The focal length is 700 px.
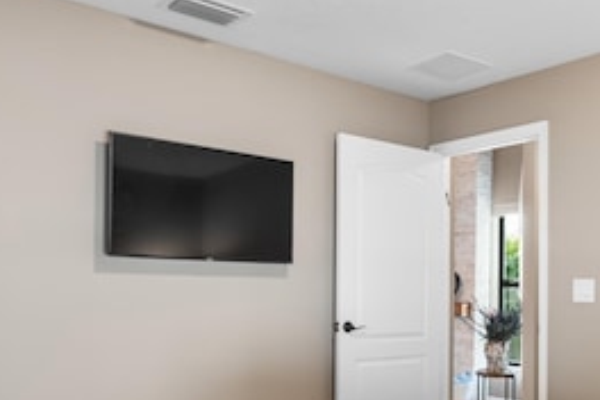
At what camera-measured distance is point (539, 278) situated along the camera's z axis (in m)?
3.76

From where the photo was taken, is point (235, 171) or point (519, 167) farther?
point (519, 167)

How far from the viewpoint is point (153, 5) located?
3.48 meters

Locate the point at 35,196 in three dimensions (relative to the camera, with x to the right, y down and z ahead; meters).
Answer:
(-1.12, 0.01, 3.33)

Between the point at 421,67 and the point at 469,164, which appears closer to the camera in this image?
the point at 421,67

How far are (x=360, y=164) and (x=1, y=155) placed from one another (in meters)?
1.84

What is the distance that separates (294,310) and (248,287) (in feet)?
1.02

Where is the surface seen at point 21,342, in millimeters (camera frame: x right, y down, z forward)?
(-1181, 635, 3215)

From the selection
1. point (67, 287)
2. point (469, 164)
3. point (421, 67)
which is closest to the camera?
point (67, 287)

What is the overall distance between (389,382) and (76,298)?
1.83m

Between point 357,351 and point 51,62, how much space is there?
210 cm

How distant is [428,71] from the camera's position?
160 inches

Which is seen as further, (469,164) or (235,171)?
(469,164)

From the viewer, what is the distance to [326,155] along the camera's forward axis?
421cm

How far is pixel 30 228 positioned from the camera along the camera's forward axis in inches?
130

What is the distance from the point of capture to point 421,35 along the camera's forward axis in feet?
11.7

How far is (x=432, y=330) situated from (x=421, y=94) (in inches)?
59.8

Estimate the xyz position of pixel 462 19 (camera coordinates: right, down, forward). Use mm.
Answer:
(772, -828, 3334)

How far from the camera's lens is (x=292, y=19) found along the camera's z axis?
138 inches

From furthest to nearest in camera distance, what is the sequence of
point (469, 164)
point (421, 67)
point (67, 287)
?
point (469, 164) > point (421, 67) > point (67, 287)

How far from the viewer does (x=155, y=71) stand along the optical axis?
145 inches

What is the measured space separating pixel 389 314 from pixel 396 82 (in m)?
1.41

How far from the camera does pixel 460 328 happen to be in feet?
22.5
